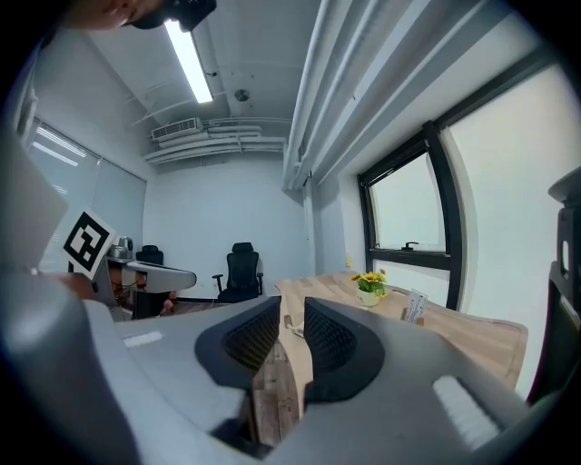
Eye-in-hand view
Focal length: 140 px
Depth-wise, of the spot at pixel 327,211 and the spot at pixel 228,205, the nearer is the spot at pixel 327,211.
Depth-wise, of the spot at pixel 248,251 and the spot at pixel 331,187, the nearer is the spot at pixel 331,187.
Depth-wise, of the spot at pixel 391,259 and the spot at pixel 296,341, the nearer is the spot at pixel 296,341.
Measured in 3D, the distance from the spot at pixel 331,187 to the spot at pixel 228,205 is 5.8 ft.
